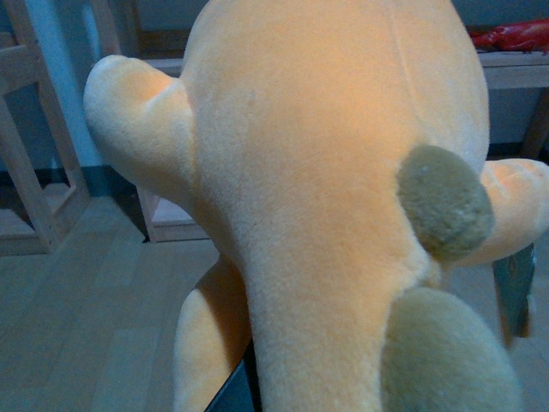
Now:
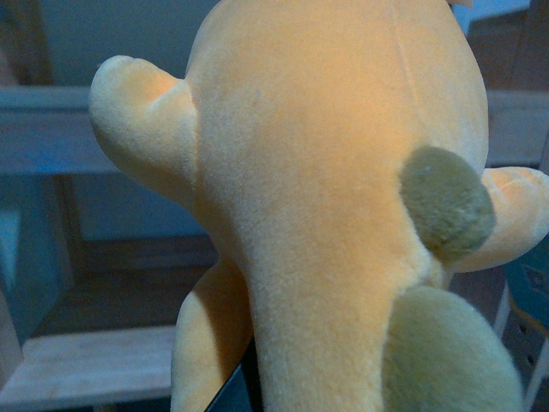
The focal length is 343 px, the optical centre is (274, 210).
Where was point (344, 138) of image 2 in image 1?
moved
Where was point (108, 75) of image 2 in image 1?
moved
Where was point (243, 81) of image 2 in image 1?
moved
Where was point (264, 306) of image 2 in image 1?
moved
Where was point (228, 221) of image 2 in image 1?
on the gripper
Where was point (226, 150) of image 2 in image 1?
moved
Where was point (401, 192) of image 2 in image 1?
moved
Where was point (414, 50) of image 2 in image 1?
moved
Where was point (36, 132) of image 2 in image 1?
out of view
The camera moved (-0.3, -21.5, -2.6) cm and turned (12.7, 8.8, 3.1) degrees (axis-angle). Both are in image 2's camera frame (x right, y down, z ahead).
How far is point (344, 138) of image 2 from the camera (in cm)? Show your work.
Same point in image 1: it moved, so can't triangulate
Estimated depth ≈ 6.9 cm
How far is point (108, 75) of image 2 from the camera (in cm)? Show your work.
Same point in image 1: it moved, so can't triangulate
Estimated depth ≈ 10.8 cm
